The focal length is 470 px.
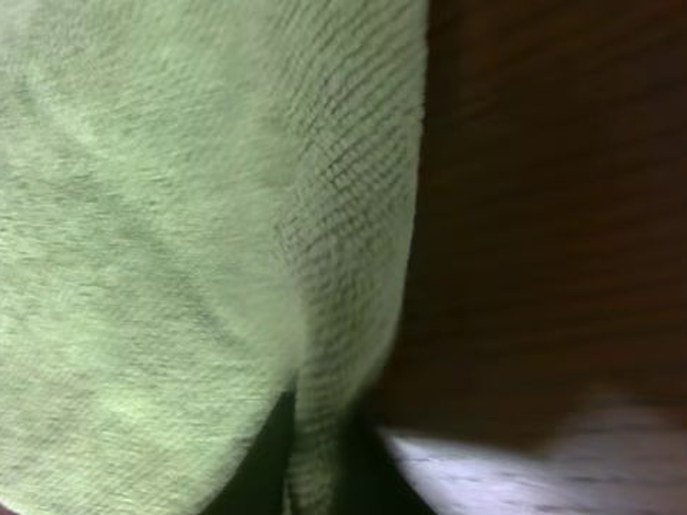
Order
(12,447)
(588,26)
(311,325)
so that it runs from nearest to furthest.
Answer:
(588,26) → (311,325) → (12,447)

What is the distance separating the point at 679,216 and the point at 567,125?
0.070 ft

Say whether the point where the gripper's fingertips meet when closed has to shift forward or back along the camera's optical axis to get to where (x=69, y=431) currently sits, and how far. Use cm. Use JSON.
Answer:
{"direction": "forward", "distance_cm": 2.7}

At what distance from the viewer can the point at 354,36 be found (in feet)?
0.26

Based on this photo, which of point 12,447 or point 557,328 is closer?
point 557,328

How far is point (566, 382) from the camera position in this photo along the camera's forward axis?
0.276 feet

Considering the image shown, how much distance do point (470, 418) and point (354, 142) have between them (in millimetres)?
57

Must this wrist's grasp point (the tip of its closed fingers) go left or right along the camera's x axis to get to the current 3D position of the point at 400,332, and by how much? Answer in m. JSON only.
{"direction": "right", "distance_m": 0.018}

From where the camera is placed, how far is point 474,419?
91mm

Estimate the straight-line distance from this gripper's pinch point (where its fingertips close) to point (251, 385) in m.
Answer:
0.02

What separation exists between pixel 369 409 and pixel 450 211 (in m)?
0.04

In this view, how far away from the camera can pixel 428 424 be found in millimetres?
95

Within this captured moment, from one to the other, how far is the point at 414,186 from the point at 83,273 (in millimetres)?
83

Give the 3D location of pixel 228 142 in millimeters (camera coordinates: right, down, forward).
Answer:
(-23, -23, 92)

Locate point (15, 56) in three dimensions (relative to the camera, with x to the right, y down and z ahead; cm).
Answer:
(-7.8, -4.8, 10.3)

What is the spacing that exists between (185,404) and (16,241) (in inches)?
2.47

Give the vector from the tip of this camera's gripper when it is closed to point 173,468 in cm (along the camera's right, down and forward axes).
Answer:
(-3.5, 1.8, 1.8)

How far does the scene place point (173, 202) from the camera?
9.8 cm

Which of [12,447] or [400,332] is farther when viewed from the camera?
[12,447]

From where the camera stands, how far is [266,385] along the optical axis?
0.10m

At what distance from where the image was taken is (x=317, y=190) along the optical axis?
0.09 m

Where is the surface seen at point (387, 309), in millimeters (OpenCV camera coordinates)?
(8, 10, 90)

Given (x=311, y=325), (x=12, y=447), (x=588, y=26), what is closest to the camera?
(x=588, y=26)

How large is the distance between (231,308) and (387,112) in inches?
2.04

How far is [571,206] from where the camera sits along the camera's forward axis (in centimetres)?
7.7

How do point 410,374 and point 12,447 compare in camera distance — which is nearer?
point 410,374

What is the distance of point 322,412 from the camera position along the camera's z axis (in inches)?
3.39
